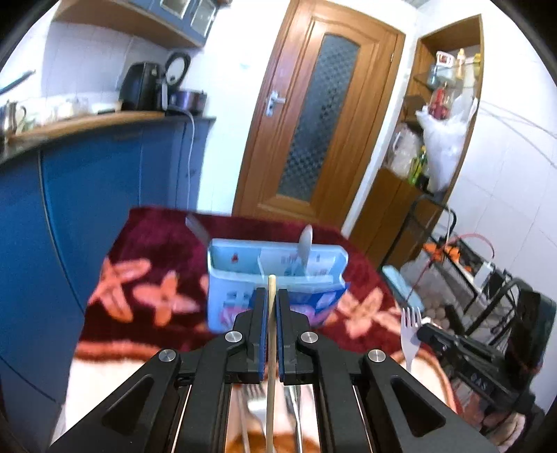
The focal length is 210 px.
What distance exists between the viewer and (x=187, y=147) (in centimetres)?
109.5

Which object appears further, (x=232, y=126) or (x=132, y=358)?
(x=232, y=126)

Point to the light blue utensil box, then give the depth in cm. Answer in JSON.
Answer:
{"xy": [226, 275], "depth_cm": 21.4}

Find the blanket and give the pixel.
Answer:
(104, 376)

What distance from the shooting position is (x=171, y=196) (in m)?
1.12

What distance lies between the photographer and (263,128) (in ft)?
4.27

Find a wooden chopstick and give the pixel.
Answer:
[271, 348]

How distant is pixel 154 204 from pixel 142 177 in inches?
7.74

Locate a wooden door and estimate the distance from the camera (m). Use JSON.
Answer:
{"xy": [313, 115], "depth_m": 1.245}

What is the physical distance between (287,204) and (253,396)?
4.756 ft

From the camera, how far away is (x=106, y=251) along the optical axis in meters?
0.63

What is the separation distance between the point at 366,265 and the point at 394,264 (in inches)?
15.68

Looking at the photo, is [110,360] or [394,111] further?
[394,111]

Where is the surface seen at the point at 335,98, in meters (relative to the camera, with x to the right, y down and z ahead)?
(0.410, -0.933, 1.168)

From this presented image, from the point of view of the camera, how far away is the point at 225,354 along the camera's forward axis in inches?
2.56

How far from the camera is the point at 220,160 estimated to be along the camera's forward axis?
4.785 ft

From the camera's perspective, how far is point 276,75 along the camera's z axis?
1.10m

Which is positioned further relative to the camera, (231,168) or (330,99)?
(231,168)

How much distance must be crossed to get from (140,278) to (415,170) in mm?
1274

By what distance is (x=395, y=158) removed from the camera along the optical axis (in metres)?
1.10

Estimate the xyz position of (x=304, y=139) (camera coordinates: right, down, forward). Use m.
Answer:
(0.205, -0.667, 1.335)
